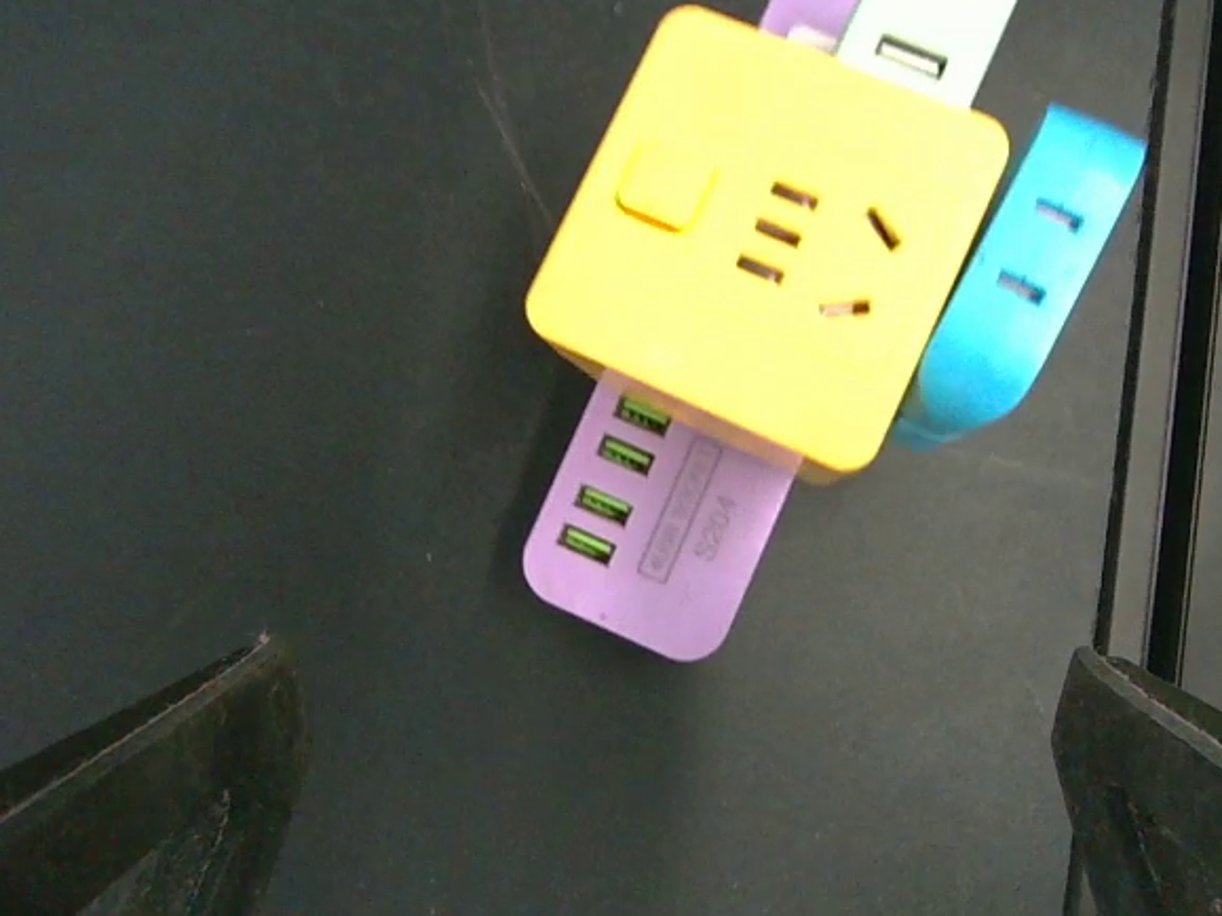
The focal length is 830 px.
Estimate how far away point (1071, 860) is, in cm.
20.2
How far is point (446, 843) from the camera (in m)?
0.21
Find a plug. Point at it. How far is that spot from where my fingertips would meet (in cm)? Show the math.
Where the fingertips would meet: pixel (683, 702), depth ≈ 9.6 cm
Plug: pixel (1035, 260), depth ≈ 12.4 cm
Ahead = object depth - fingertip depth = 12.4 - 9.6 = 2.8 cm
Right of the fingertips ≈ 5.3 cm
Down from the fingertips ≈ -5.6 cm
Distance = sqrt(ahead^2 + right^2 + down^2) = sqrt(2.8^2 + 5.3^2 + (-5.6)^2) = 8.2 cm
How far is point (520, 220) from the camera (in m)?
0.22
